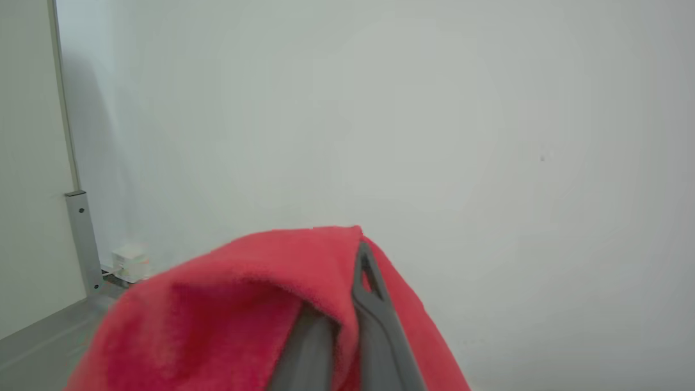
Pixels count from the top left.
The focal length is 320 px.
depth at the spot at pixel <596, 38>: 470 millimetres
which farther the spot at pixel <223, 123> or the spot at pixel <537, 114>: the spot at pixel <223, 123>
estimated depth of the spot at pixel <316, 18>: 621 millimetres
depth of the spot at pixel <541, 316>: 571 millimetres
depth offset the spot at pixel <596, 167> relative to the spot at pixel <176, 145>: -315 millimetres
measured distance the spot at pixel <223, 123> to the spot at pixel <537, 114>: 640 millimetres
